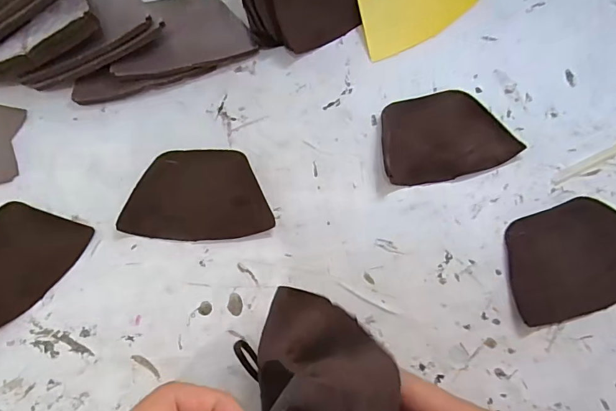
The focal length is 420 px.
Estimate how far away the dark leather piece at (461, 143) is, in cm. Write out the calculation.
Opposite edges: (386, 175), (524, 144)
Real size ≈ 10.8 cm
Size in the image = sqrt((524 - 386)^2 + (175 - 144)^2) = 141 px
Depth = focal length * real size / size in the image = 420 * 10.8 / 141 = 32.2 cm
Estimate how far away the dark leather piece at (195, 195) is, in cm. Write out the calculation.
Opposite edges: (115, 224), (275, 219)
Real size ≈ 12.0 cm
Size in the image = sqrt((275 - 115)^2 + (224 - 219)^2) = 160 px
Depth = focal length * real size / size in the image = 420 * 12.0 / 160 = 31.5 cm
